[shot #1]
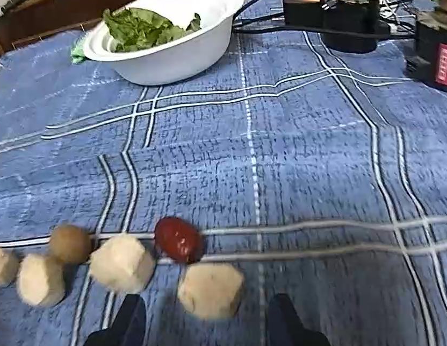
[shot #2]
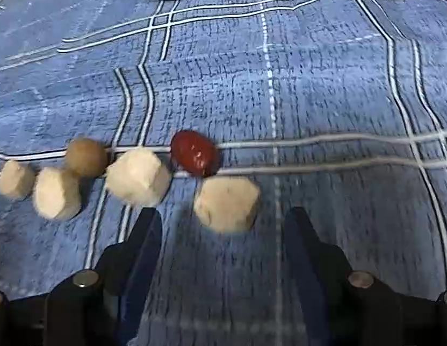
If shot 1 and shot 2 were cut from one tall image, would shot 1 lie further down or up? up
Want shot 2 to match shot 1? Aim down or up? up
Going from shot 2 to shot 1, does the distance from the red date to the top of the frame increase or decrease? increase
